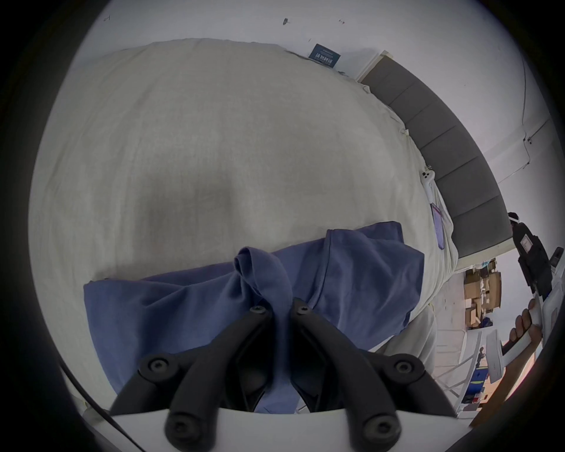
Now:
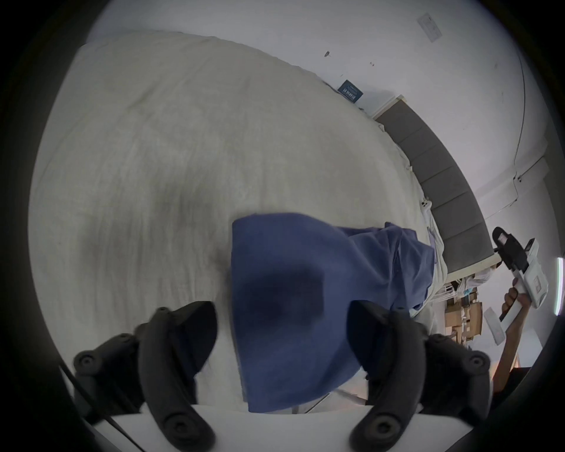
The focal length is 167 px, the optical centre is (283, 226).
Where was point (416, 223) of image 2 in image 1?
[412, 202]
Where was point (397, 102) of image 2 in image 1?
[381, 59]
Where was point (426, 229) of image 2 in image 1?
[429, 207]
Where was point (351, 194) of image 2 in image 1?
[261, 200]
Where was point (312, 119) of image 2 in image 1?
[221, 106]
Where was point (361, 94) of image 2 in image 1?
[338, 56]
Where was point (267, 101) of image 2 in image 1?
[157, 111]
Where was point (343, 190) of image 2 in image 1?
[244, 198]
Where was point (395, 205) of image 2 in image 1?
[372, 188]
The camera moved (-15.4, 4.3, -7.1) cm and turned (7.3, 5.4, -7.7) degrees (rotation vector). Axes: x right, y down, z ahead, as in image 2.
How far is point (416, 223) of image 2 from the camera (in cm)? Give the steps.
Same point in image 1: (412, 202)
Lens distortion: too large to triangulate
Depth ≈ 46.6 cm
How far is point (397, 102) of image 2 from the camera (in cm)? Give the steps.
Same point in image 1: (381, 59)
Lens distortion: too large to triangulate
Depth ≈ 77.5 cm
